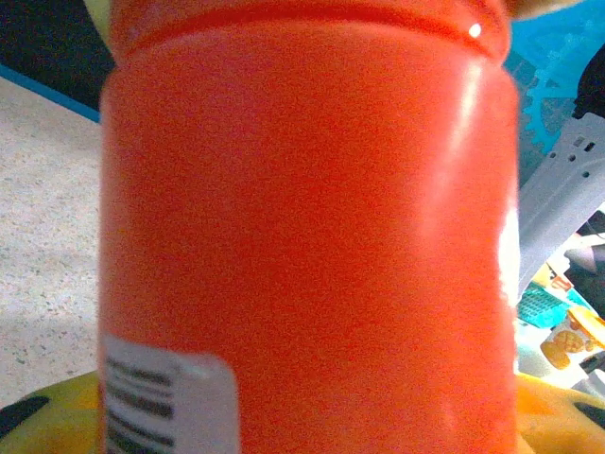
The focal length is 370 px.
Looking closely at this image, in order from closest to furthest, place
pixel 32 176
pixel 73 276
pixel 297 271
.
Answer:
pixel 297 271 < pixel 73 276 < pixel 32 176

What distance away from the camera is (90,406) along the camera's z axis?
6.1cm

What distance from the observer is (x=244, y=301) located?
0.155 ft

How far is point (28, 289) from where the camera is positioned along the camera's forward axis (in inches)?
11.66

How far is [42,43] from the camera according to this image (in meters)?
0.554

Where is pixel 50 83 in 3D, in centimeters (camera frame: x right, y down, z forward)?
(-40.3, -22.8, 58.2)

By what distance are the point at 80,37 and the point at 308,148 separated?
0.666m

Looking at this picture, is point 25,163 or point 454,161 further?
point 25,163

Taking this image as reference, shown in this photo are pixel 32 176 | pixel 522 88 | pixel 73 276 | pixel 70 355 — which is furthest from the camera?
pixel 522 88

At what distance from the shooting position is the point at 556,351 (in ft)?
2.386

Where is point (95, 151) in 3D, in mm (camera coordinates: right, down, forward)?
(-281, -102, 497)

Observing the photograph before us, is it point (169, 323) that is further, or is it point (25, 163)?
point (25, 163)

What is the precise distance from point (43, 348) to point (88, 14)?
0.500 m

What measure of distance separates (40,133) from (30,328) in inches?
11.89

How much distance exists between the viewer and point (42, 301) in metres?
0.294

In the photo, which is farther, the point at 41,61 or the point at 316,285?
the point at 41,61

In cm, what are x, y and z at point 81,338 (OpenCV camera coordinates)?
(-17.4, 8.8, 28.7)

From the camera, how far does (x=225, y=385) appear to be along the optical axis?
47 millimetres

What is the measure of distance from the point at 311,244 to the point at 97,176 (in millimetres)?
490

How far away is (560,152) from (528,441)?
35.6cm

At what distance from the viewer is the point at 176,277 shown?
50mm

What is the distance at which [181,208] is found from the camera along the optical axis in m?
0.049

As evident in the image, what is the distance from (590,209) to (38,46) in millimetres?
745
